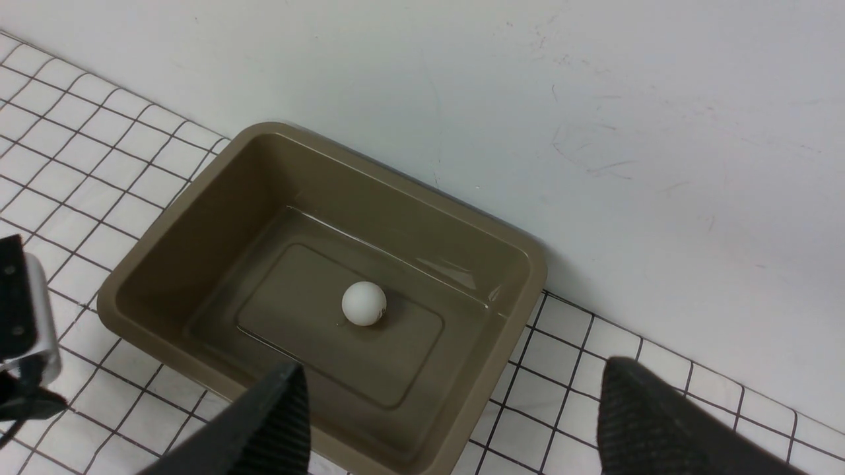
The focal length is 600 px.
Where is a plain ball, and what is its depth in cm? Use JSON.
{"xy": [365, 301], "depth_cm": 54.1}
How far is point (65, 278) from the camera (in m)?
0.58
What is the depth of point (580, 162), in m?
0.42
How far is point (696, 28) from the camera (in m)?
0.30
